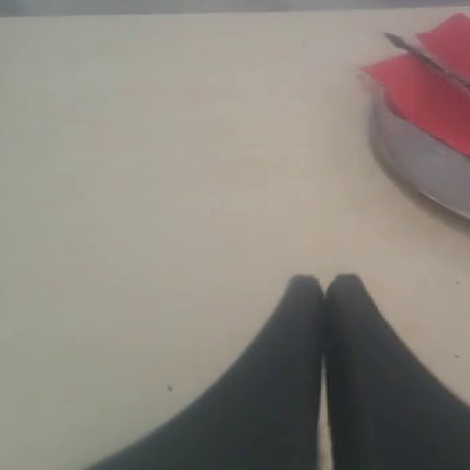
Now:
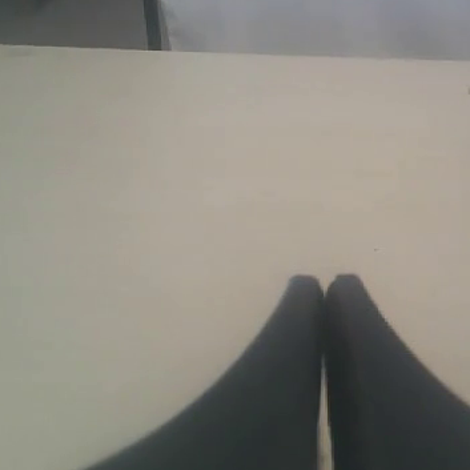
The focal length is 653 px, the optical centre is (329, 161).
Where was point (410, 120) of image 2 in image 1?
[246, 75]
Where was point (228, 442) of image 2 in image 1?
on the gripper
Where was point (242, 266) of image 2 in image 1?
[70, 246]
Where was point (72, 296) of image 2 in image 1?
out of view
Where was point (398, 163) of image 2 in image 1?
[236, 120]
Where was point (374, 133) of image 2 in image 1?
[210, 92]
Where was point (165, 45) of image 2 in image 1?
out of view
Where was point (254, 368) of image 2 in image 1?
on the gripper
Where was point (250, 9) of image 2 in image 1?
out of view
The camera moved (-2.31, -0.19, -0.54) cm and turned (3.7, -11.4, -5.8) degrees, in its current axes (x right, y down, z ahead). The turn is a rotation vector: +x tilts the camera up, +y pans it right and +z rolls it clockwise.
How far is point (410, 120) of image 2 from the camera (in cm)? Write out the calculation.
Same point in image 1: (246, 75)
Lens distortion: small
Corrected for the turn = (246, 75) rotated by (-3.7, 11.4, 5.8) degrees = (383, 117)
Disparity in x = 383 - 410 = -27 px
Pixels from centre = 383 - 329 = 54 px
Depth = (focal length * move right - pixels from centre * move ahead) / disparity = (653 * (-2.31) - 54 * (-0.54)) / (-27) = (-1508.43 - (-29.16)) / (-27) = -1479.27 / (-27) = 54.8 cm
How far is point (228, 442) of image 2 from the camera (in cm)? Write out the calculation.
Same point in image 1: it moves with the camera, so can't triangulate
Depth ~ 6.3 cm
